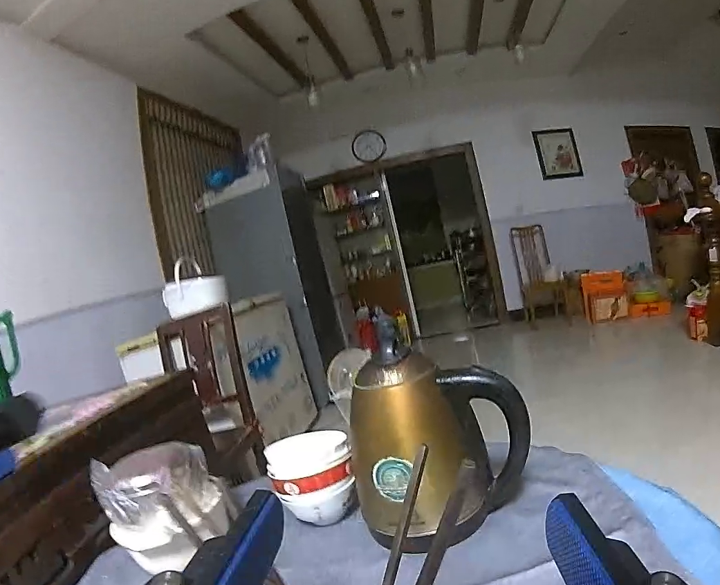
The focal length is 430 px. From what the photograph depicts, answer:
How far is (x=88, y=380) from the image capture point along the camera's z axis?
5.480ft

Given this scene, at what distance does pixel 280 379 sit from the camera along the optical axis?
91.96 inches

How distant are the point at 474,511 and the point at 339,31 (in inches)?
134.14

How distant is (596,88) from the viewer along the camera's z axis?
395.1cm

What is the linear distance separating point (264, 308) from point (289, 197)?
104.3cm

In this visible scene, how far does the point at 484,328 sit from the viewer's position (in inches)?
170.34

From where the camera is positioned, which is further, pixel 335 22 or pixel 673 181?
pixel 673 181

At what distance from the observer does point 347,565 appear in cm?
40.9

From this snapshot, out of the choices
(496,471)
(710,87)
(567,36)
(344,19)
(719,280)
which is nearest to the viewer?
(496,471)

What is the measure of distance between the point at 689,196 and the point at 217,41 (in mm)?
5041

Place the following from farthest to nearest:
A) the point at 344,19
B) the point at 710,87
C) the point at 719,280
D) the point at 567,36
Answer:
the point at 710,87, the point at 567,36, the point at 344,19, the point at 719,280

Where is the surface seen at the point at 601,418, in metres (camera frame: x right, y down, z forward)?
(1.155, 0.565, 1.737)

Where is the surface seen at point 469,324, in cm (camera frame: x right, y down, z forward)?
(123.4, 35.0, 470.9)

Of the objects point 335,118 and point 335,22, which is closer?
point 335,22

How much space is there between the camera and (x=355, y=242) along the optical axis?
4.878 m

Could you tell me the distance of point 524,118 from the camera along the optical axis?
4.199 meters

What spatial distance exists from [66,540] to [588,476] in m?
0.801

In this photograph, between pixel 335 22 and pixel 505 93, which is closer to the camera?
pixel 335 22

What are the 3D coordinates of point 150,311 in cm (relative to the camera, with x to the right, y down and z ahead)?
(-121.7, 5.8, 226.4)

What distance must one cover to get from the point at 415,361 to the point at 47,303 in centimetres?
182.0

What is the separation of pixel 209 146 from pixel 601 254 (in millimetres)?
4059

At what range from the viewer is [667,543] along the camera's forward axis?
0.904ft

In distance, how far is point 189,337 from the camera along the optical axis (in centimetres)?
163.8
